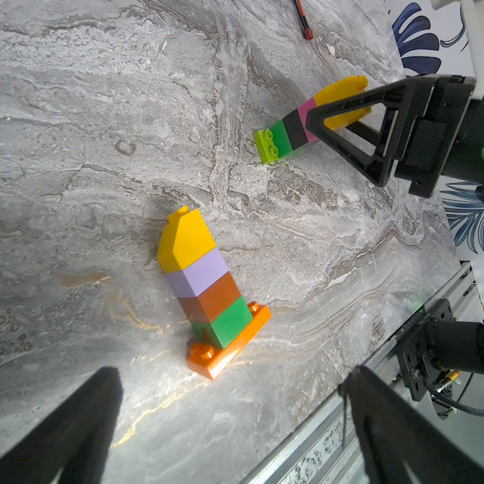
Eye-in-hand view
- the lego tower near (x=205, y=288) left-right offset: left: 2.0 centimeters
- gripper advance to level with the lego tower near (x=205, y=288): 8.5 centimeters
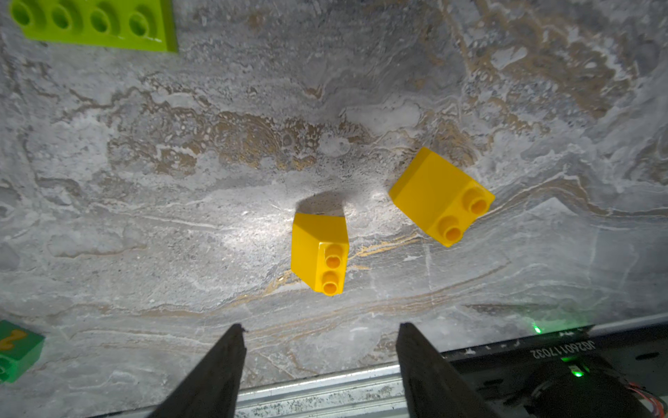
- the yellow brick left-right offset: left: 0.4 centimeters
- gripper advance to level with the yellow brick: 3.9 centimeters
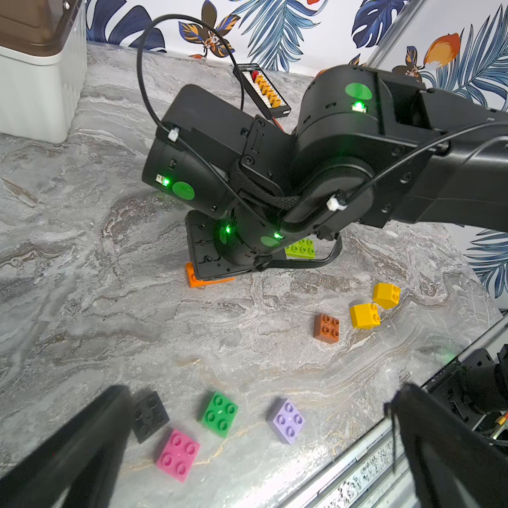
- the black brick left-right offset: left: 11.5 centimeters
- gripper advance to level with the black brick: 11.7 centimeters
